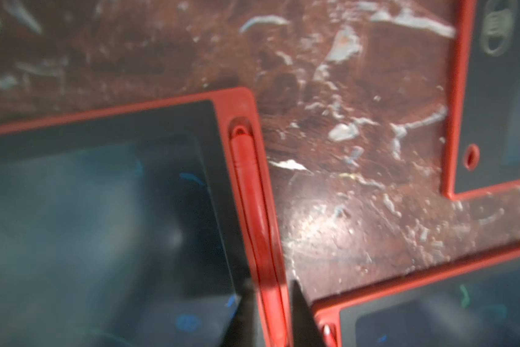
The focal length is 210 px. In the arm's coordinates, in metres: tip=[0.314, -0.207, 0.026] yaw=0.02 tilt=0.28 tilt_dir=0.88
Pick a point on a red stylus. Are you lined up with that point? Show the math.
Red stylus: pixel (242, 141)
Where the gripper would land: (269, 280)
Gap right in the picture ~ -0.011 m
Gap up in the picture ~ 0.063 m
Picture right, in the arm's axes = (cos(yaw), sin(yaw)) = (cos(0.02), sin(0.02)) = (1.000, 0.020)
Picture up, in the arm's axes = (-sin(yaw), cos(yaw)) = (-0.020, 1.000)
Move = gap right * picture right + gap up * picture up = -0.011 * (1.000, 0.020) + 0.063 * (-0.020, 1.000) = (-0.012, 0.063) m
Goal = tip + move = (0.314, -0.207) + (-0.012, 0.063) = (0.302, -0.144) m
Distance to move = sqrt((-0.012)**2 + 0.063**2) = 0.064 m
Lined up (within 0.02 m)? 0.064 >= 0.02, so no
